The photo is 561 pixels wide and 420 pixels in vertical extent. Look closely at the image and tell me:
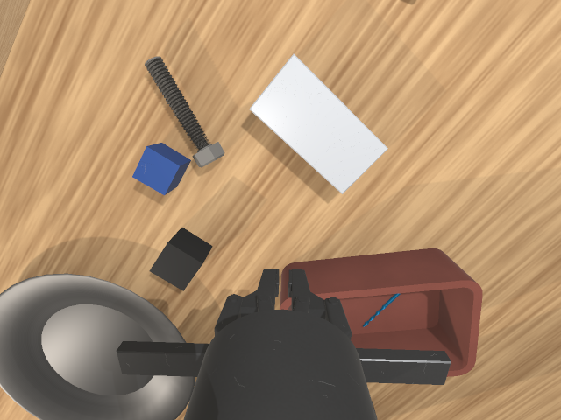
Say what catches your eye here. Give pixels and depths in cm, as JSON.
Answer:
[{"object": "plate", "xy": [79, 351], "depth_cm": 36.2}, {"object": "bolt", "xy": [183, 113], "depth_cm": 25.3}, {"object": "cube", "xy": [181, 258], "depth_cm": 27.7}, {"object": "bin", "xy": [407, 312], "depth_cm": 33.1}, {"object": "block", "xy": [317, 125], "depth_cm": 24.2}]

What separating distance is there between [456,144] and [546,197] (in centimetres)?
10.9

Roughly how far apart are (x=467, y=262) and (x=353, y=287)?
5.67 inches

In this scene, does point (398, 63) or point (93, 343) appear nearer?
point (398, 63)

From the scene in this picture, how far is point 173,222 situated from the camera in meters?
0.307

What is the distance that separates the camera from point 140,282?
332mm

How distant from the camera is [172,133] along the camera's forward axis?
0.277 meters

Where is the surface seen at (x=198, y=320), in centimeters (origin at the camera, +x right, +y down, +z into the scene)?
(-9.7, 13.2, 34.7)

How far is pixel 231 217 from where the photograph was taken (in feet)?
0.993

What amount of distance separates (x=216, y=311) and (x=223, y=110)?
8.83 inches

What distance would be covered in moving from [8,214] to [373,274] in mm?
382

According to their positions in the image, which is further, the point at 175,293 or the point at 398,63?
the point at 175,293

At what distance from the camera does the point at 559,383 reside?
0.361 metres

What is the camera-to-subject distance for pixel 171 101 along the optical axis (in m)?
0.251

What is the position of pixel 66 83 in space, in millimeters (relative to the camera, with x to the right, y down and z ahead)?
(-195, -115, 265)

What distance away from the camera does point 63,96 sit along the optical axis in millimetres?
269

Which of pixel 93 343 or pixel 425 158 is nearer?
pixel 425 158

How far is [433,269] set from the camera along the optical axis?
271mm
